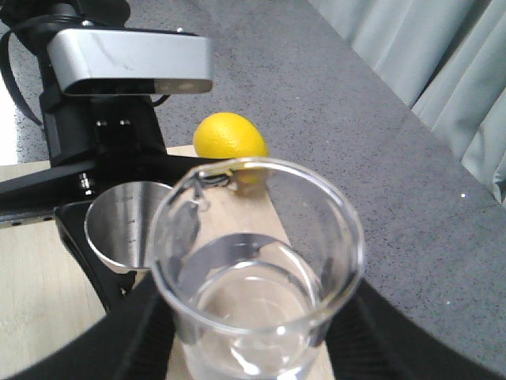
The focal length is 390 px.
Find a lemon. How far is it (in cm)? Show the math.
Location: (225, 134)
Endpoints: (194, 135), (261, 135)
Size in the image = 261 − 194 = 67 px
Actual size ≈ 6.8 cm
Depth = focal length × actual size ÷ size in the image = 390 × 6.8 ÷ 67 = 39.6 cm
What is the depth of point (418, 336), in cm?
7.3
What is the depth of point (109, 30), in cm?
15.6
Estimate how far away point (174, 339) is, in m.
0.073
